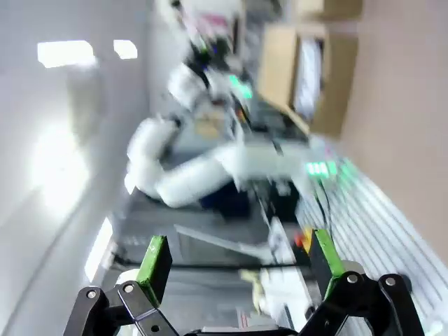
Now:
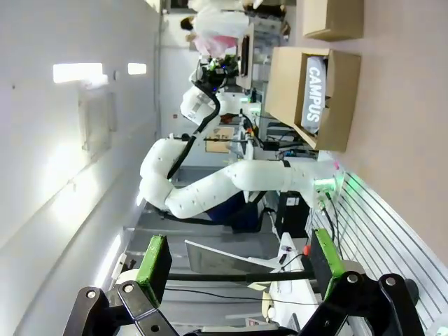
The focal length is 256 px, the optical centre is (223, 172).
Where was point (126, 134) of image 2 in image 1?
[115, 118]
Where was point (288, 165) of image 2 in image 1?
[280, 150]
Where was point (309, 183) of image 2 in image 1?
[301, 168]
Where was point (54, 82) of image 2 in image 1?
[43, 66]
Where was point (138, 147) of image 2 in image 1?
[128, 130]
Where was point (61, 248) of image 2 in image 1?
[50, 234]
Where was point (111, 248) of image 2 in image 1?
[102, 237]
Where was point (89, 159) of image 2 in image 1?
[78, 144]
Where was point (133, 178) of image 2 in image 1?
[122, 163]
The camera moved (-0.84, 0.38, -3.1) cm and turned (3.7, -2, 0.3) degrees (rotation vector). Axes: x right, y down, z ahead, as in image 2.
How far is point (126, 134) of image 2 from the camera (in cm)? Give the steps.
Match in image 1: (115, 118)
Lens distortion: too large to triangulate
Depth: about 366.2 cm
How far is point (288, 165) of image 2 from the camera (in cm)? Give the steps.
Match in image 1: (280, 150)
Lens distortion: small
Without the rotation = (280, 150) rotated by (-3.7, 2, -0.3) degrees = (289, 166)
Parallax in x = 289 - 288 = 1 px, too small to triangulate
Depth: about 90.1 cm
